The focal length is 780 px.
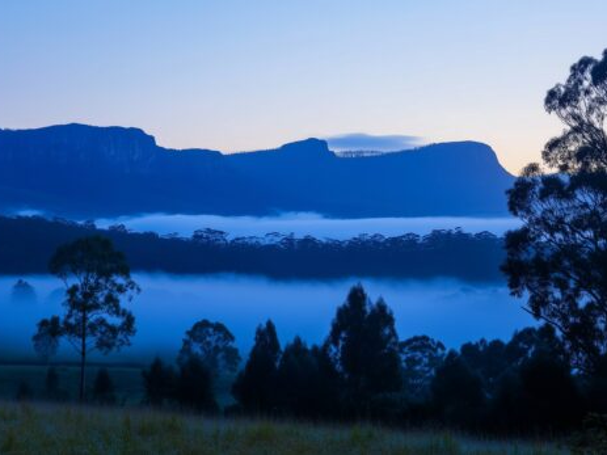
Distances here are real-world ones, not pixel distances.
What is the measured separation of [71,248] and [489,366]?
31842 millimetres

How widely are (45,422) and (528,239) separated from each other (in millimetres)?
20356

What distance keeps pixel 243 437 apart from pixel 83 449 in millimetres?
2768

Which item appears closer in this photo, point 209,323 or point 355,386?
point 355,386

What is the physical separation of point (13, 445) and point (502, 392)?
16.5 metres

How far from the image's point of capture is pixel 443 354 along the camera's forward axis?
6827cm

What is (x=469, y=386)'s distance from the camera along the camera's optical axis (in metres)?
33.6

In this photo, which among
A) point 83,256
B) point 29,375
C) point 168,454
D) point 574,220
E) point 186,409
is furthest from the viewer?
point 29,375

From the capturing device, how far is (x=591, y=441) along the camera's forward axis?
9.11m

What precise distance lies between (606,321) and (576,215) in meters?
3.80

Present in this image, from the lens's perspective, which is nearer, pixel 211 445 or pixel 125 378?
pixel 211 445

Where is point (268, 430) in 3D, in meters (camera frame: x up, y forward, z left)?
(-3.39, 13.06, 0.59)

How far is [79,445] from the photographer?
11185 mm

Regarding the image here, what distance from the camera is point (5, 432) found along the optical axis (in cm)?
1176

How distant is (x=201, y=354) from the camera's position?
72235mm

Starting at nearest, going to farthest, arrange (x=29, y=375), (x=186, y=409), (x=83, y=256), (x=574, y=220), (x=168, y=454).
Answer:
(x=168, y=454)
(x=186, y=409)
(x=574, y=220)
(x=83, y=256)
(x=29, y=375)

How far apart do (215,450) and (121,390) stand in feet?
172

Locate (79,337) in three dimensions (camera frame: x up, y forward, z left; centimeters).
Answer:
(-558, 3919, 1134)

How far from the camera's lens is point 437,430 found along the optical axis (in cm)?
1564

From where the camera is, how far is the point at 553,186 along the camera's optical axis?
94.0 feet

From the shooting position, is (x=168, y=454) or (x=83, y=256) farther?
(x=83, y=256)

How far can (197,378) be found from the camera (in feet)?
123

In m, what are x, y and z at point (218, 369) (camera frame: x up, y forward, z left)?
(-13.04, 71.94, 7.85)
